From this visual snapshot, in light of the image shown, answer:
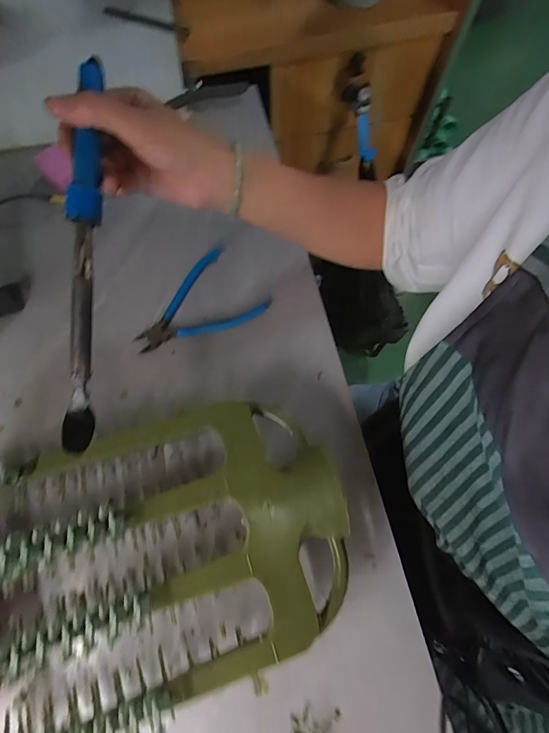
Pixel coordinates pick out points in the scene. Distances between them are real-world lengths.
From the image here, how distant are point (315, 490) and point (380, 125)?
0.746 metres

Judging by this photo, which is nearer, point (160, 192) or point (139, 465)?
point (160, 192)

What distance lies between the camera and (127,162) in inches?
12.82

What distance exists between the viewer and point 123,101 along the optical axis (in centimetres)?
28.1

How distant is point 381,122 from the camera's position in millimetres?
748

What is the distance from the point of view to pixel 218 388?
1.391 ft

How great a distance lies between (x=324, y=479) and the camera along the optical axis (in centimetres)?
32.0

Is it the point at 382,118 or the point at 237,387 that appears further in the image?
the point at 382,118

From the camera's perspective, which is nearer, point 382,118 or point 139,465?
point 139,465

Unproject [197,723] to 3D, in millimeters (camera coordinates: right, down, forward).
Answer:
(-63, 294, 314)

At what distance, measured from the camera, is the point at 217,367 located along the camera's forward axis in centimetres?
42.6

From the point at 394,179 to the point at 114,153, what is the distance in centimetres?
26.5

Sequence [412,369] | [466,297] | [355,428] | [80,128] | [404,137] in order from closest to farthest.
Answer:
[80,128]
[466,297]
[412,369]
[355,428]
[404,137]

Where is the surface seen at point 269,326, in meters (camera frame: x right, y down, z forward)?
(-0.006, -0.045, 0.433)

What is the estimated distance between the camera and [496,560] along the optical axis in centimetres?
34.1

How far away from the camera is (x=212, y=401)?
0.422 meters

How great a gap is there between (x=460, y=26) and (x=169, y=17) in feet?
1.509

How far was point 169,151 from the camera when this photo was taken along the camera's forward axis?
0.290 metres

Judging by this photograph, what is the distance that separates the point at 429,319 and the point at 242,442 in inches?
8.02

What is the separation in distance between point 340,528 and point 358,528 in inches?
2.26

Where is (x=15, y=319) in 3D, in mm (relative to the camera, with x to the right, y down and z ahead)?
(-304, -55, 449)

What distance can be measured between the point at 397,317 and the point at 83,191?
72.9cm

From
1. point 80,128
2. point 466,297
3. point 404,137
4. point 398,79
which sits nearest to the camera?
point 80,128
